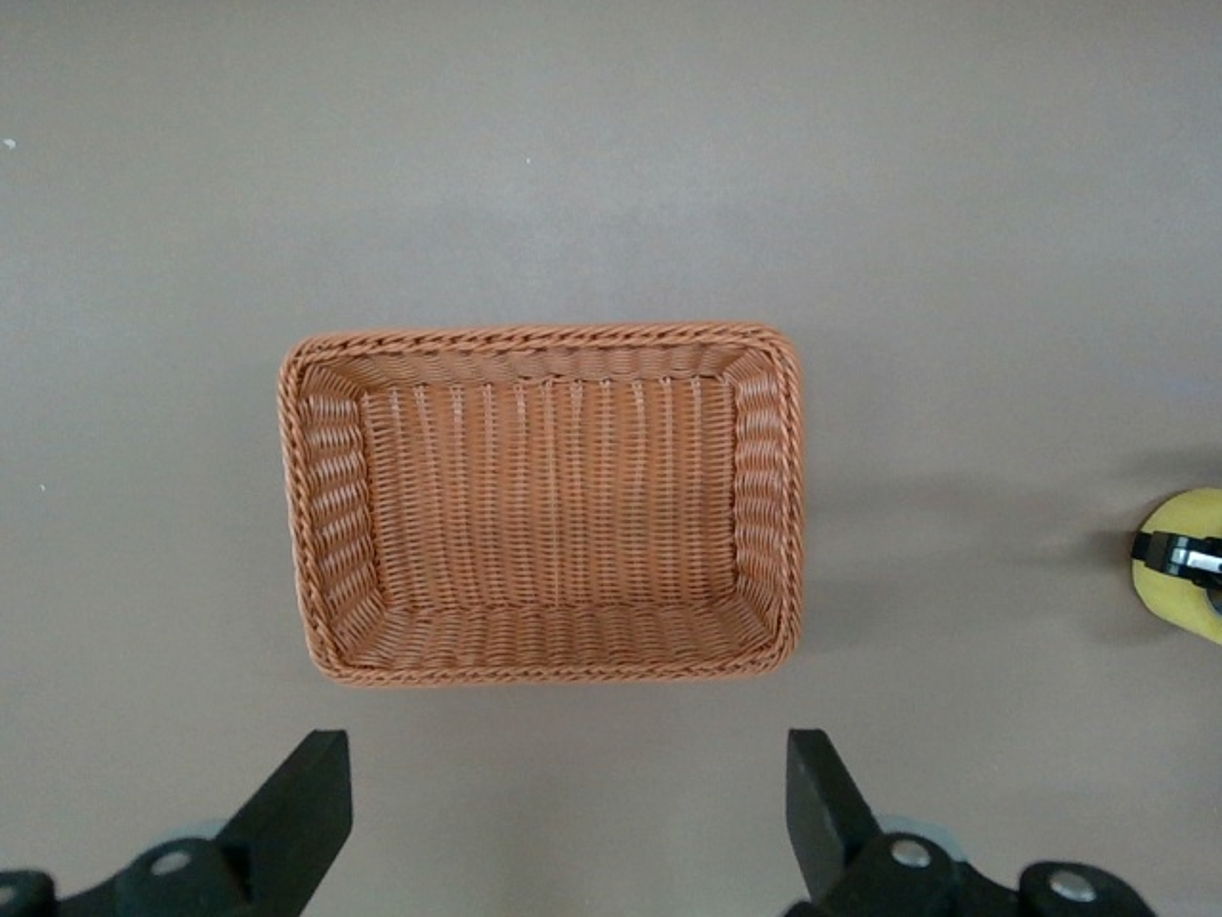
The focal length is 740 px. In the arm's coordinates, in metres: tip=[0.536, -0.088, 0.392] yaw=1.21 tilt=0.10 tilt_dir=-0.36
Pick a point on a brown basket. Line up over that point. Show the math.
Brown basket: at (527, 505)
Spot straight below the gripper: (602, 454)
Error right in the image ≈ -0.056 m
Error up in the image ≈ -0.037 m
Image right, in the arm's axes = (cos(yaw), sin(yaw)) = (cos(1.21), sin(1.21)) = (0.353, 0.936)
Image up, in the arm's axes = (-sin(yaw), cos(yaw)) = (-0.936, 0.353)
Move = error right × image right + error up × image up = -0.056 × (0.353, 0.936) + (-0.037) × (-0.936, 0.353) = (0.015, -0.065) m
Goal = tip + move = (0.536, -0.088) + (0.015, -0.065) = (0.551, -0.153) m
Length of the move = √(0.015² + (-0.065)²) = 0.067 m
Lined up to begin with (within 0.02 m)? 0.067 ≥ 0.02, so no
